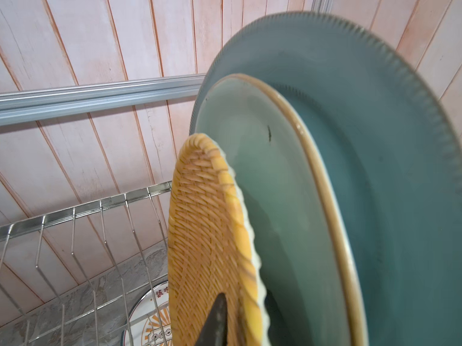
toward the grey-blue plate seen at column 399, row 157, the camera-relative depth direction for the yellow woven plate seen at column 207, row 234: closer
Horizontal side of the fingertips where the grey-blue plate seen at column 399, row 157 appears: right
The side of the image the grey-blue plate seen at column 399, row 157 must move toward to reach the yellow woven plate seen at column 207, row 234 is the left.
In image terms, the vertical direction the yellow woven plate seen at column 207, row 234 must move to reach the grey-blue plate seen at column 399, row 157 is up.
